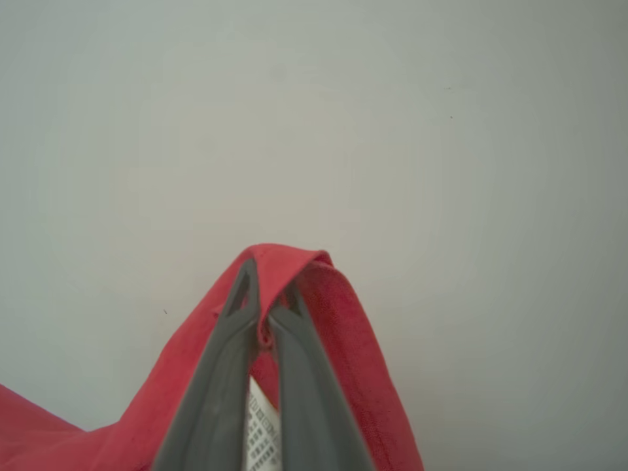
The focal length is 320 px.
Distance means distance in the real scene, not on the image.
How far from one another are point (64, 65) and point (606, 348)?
0.712m

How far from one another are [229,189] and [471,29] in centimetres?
29.9

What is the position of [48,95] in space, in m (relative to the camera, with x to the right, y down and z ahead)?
(-0.364, -0.194, 0.411)

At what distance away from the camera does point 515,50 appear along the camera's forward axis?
1.036ft

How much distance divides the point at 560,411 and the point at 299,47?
0.486m

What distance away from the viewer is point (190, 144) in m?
0.410

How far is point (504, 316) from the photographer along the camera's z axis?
13.92 inches

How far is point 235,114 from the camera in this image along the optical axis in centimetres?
39.1

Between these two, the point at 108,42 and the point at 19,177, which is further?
the point at 19,177

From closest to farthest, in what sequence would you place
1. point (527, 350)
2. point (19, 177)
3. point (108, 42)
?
point (527, 350), point (108, 42), point (19, 177)

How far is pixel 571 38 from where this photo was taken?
0.305m

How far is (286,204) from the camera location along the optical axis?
39.3cm

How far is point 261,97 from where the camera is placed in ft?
1.251

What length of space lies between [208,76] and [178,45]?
0.053m

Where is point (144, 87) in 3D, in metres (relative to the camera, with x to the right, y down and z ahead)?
(-0.217, -0.190, 0.402)

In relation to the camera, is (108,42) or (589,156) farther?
(108,42)

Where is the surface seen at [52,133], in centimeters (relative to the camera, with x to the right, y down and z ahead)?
(-37.3, -14.9, 42.7)

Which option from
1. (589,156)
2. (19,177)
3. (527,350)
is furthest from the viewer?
(19,177)

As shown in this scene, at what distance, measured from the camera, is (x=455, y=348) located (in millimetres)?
370

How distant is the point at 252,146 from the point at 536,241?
0.320 meters

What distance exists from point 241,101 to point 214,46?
0.069 m

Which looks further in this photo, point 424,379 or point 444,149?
point 424,379

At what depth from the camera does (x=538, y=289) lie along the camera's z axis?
34.2 centimetres
